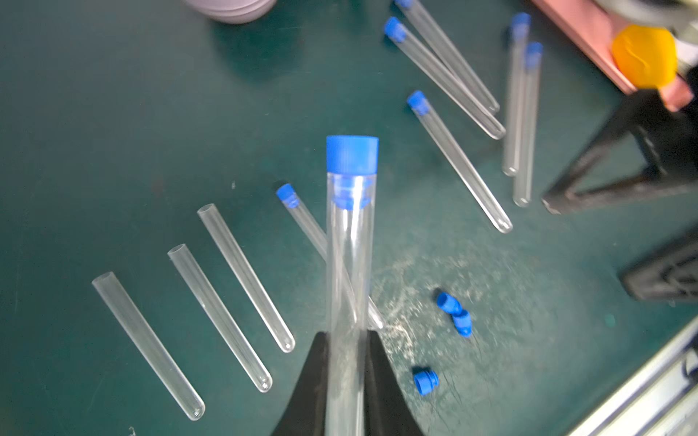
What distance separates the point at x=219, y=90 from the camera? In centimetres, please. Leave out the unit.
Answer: 24.0
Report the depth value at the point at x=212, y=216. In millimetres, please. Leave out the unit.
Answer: 232
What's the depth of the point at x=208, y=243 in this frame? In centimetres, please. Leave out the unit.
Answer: 23.0
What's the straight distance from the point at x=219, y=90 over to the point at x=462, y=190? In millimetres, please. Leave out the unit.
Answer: 260
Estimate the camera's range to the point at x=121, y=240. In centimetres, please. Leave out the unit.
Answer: 22.6
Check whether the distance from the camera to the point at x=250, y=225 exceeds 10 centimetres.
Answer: Yes
